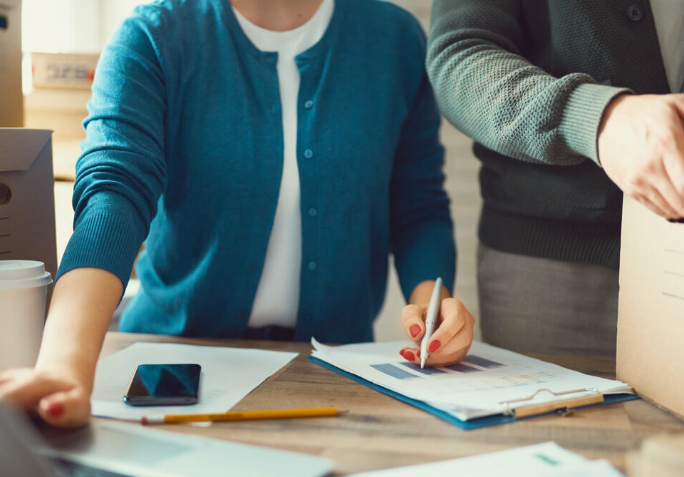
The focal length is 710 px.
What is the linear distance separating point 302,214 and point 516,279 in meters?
0.39

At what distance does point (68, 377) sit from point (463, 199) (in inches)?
66.2

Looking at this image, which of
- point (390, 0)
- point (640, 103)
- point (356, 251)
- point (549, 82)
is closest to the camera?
point (640, 103)

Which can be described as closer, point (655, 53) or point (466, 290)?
point (655, 53)

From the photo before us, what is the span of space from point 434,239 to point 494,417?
560 millimetres

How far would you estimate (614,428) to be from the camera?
70cm

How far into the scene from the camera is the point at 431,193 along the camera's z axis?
131 centimetres

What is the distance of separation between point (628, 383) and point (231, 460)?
49 cm

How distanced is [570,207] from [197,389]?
645 millimetres

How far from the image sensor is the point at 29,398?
62 centimetres

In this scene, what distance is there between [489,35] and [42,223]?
0.76 m

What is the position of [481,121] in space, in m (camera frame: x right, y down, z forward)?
(0.20, -0.16, 0.99)

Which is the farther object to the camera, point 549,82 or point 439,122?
point 439,122

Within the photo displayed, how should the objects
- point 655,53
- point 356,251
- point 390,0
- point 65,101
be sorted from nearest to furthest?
point 655,53 < point 356,251 < point 65,101 < point 390,0

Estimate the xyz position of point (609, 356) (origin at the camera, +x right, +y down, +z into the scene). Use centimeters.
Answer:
(45, 20, 117)

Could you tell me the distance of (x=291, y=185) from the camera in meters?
1.20

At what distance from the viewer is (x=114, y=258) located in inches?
33.4

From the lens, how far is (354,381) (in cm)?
85

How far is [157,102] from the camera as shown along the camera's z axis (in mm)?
1106

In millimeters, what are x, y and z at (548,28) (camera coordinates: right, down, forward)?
(326, -331, 1114)

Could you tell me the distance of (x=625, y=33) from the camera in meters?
1.04

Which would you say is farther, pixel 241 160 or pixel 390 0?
pixel 390 0

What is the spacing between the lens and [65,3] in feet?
7.92
